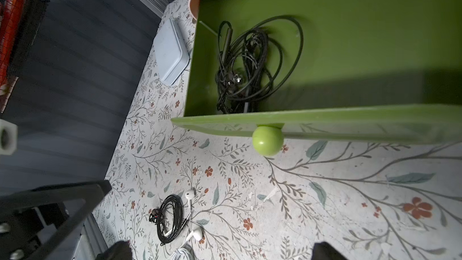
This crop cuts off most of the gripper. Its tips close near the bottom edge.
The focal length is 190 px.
How far should the end effector advance along its axis to be level with the pale green knob at column 268, row 139? (in centimetres)
Projected onto the approach axis, the distance from the fingertips to the pale green knob at column 268, row 139 comes to 6.1 cm.
For a straight-on approach to the pale green knob at column 268, row 139, what lateral and vertical repositioning does the gripper need first? (in centimetres)
Centering the claw on the pale green knob at column 268, row 139 means moving it 3.1 cm to the right and 2.9 cm up.
